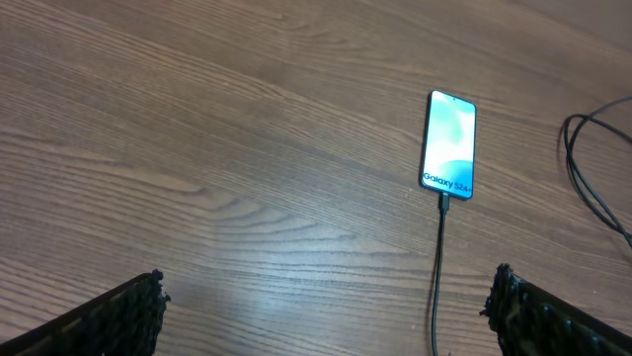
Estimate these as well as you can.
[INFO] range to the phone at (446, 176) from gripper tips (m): 0.375
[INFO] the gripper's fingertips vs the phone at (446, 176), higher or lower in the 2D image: lower
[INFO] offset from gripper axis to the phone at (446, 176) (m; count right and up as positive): (0.173, -0.113)
